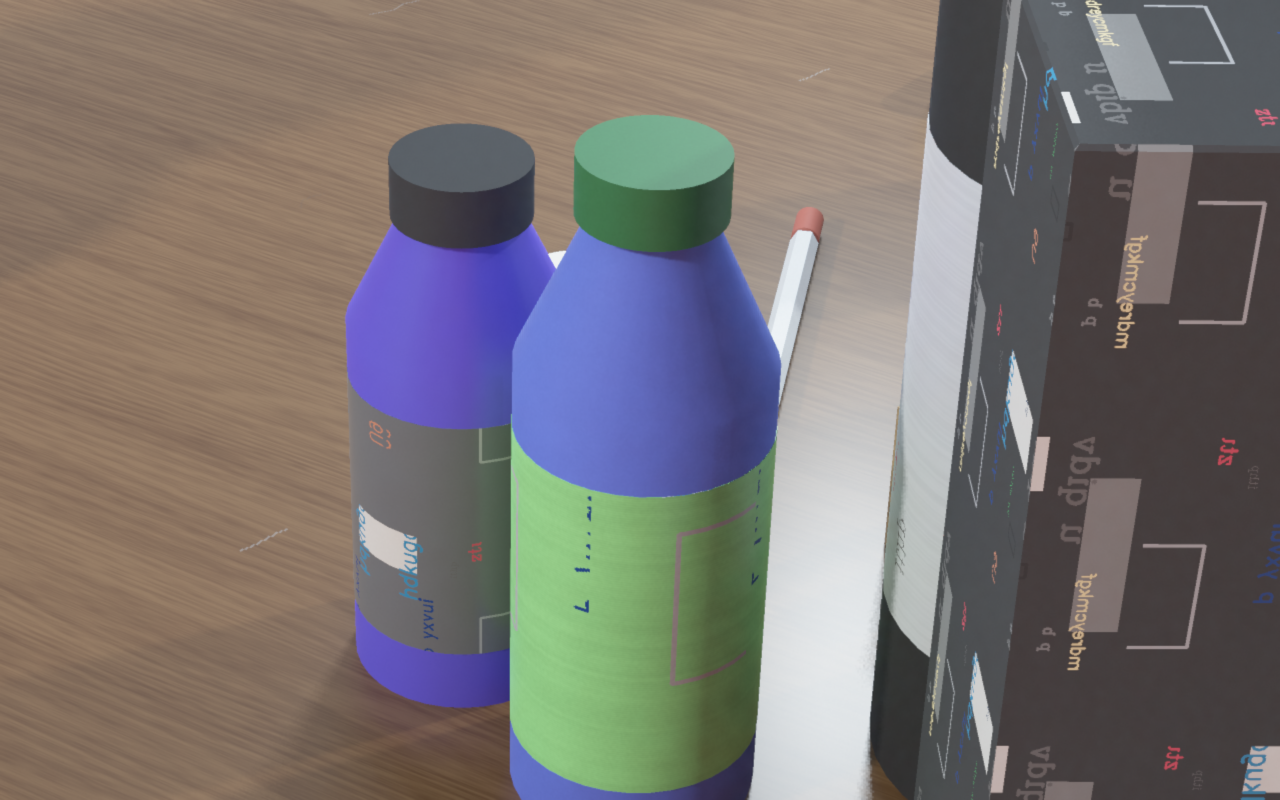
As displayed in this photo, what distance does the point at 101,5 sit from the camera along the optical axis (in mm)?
907

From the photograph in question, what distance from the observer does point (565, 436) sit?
521mm

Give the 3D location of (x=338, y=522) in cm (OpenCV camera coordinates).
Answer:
(-7.3, 3.0, 66.5)

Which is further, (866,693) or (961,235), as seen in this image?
(866,693)

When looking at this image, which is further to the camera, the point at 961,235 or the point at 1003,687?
the point at 961,235

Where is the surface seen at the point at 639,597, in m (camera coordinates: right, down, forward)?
(0.000, 0.039, 0.536)

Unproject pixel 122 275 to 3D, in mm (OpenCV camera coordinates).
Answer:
(-144, -35, 761)

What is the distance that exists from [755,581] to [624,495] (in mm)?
42

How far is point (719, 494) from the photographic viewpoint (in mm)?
528

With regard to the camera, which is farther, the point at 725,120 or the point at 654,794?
the point at 725,120

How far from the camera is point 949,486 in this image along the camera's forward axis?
0.52 meters

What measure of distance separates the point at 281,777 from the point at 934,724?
0.15 metres

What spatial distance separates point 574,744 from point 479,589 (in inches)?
1.87

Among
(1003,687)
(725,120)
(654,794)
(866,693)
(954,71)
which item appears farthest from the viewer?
(725,120)

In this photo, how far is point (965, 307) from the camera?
518 millimetres

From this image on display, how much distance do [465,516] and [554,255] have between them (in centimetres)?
17.2

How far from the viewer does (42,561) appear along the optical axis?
0.65m

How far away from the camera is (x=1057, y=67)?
42.3cm

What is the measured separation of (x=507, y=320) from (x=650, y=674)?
78 millimetres

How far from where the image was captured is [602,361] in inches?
20.24

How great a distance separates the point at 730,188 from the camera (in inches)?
20.14

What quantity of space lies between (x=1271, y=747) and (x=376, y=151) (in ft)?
1.40

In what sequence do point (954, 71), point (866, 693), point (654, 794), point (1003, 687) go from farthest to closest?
point (866, 693) > point (654, 794) > point (954, 71) > point (1003, 687)
